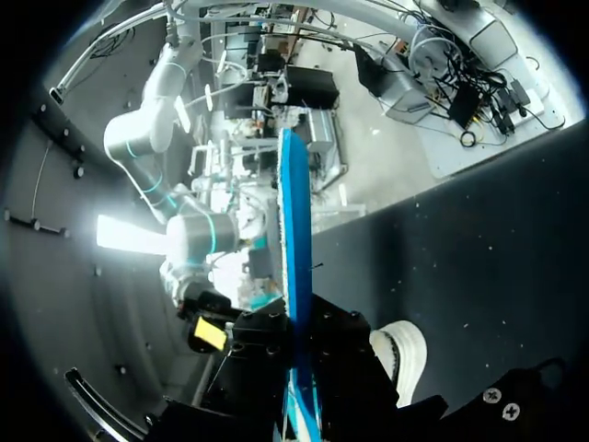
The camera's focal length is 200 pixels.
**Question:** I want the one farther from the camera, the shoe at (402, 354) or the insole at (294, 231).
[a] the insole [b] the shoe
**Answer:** b

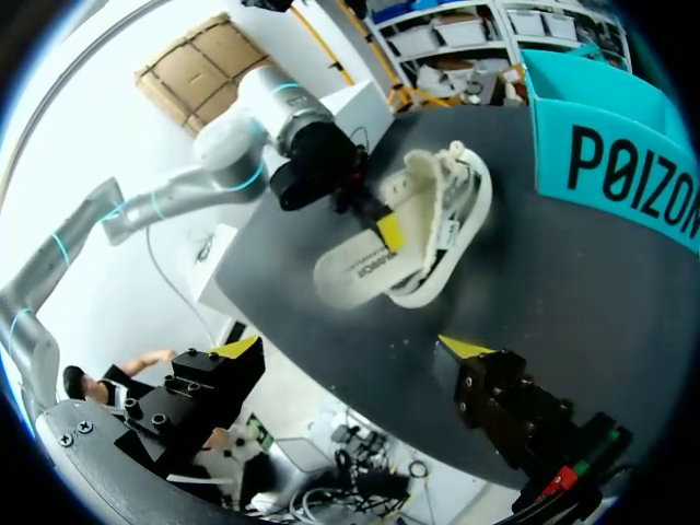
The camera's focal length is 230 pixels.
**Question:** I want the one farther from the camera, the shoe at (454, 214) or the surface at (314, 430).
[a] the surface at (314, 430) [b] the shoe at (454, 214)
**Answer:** a

